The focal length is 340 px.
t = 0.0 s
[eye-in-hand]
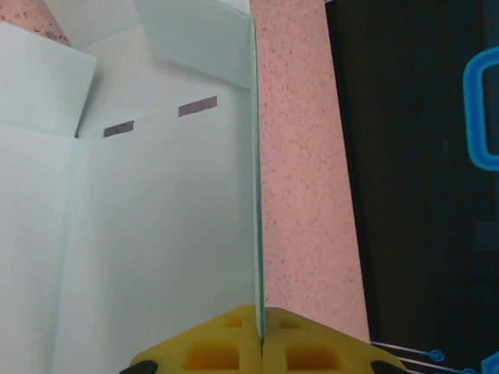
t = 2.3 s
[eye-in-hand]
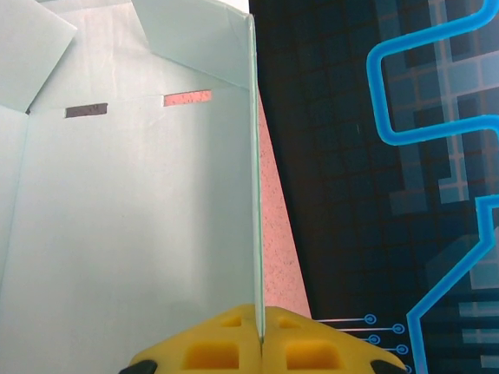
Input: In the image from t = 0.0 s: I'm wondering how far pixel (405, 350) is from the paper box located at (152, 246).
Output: 19.4 inches.
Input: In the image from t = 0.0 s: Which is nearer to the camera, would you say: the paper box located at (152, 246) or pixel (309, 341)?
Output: Pixel (309, 341).
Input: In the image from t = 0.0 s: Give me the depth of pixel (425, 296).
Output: 18.0 inches.
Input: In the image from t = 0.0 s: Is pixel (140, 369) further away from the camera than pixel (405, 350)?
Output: No.
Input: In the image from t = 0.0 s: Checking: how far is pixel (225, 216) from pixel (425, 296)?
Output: 17.1 inches.
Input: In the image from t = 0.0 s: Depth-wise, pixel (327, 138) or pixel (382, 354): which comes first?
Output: Pixel (382, 354).
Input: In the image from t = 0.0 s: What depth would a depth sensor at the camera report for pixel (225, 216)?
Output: 5.3 inches.
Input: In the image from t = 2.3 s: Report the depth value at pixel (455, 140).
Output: 16.7 inches.
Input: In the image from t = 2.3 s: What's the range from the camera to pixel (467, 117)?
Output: 16.3 inches.
